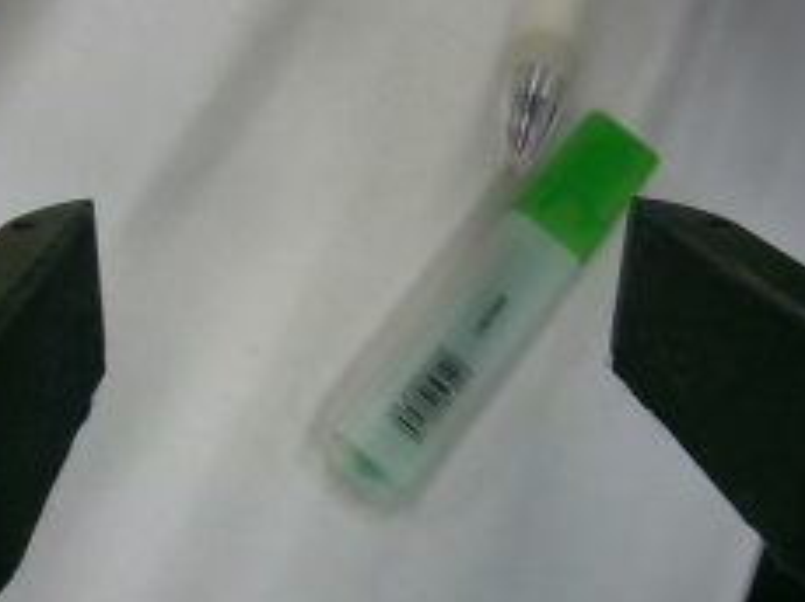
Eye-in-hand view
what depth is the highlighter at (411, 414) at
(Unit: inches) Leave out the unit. 7.3
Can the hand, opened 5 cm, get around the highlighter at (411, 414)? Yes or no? Yes.
